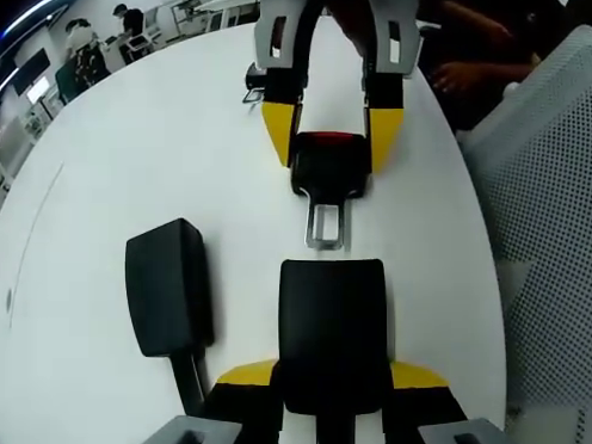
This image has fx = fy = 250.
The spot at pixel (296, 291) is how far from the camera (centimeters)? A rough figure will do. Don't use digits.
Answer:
eleven centimetres
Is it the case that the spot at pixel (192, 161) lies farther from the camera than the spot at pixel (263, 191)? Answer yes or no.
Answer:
yes
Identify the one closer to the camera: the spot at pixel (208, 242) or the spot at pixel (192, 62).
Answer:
the spot at pixel (208, 242)
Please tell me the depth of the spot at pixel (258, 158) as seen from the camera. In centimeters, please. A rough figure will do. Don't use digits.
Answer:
twenty centimetres
